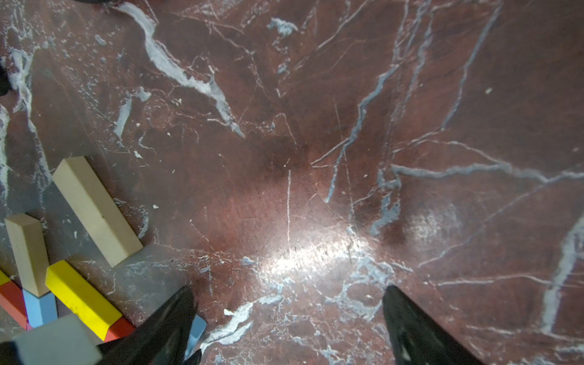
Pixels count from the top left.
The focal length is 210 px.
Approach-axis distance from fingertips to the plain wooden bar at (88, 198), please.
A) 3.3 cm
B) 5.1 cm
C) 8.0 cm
C
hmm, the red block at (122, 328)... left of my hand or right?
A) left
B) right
A
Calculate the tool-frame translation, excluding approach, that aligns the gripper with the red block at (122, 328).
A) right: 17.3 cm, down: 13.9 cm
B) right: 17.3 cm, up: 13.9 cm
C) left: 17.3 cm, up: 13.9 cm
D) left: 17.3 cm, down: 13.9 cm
D
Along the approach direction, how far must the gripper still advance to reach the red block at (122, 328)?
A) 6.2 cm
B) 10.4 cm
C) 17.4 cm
A
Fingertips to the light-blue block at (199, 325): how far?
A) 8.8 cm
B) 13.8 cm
B
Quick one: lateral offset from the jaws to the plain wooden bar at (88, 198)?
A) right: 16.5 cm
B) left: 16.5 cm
B
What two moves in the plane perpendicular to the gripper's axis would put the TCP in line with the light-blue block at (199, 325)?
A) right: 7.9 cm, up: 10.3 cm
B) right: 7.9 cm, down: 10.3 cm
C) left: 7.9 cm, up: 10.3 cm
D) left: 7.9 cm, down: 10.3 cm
D
